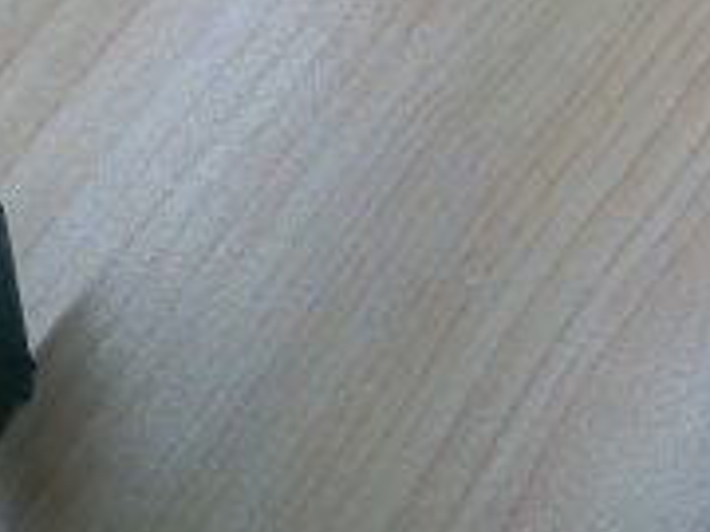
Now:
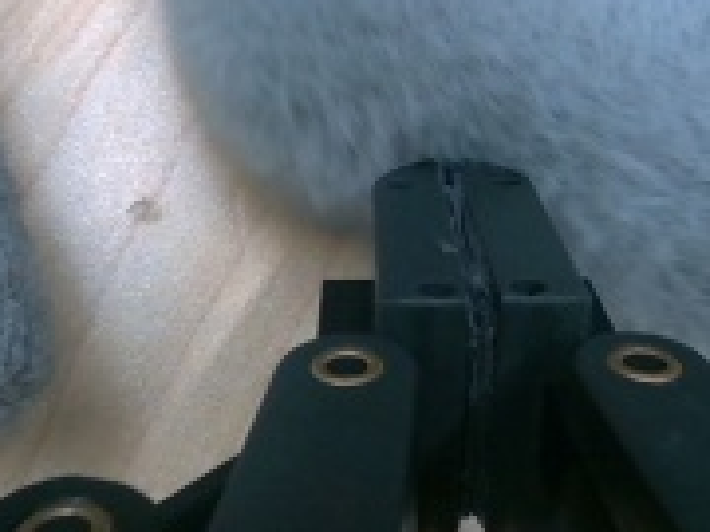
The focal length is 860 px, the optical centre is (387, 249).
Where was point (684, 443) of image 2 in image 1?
on the gripper
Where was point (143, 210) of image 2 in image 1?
out of view
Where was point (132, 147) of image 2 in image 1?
out of view
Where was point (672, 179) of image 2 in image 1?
out of view
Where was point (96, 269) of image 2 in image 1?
out of view
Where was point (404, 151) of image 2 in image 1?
out of view
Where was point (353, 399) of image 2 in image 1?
on the gripper
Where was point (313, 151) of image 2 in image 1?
out of view
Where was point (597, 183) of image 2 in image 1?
out of view
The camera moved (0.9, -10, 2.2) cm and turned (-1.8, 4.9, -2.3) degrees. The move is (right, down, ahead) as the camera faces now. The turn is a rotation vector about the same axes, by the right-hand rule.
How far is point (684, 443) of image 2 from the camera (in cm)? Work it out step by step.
Same point in image 1: it moves with the camera, so can't triangulate
Depth ≈ 6.3 cm
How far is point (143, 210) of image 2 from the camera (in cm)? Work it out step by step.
Same point in image 1: out of view, so can't triangulate
Depth ≈ 11.6 cm
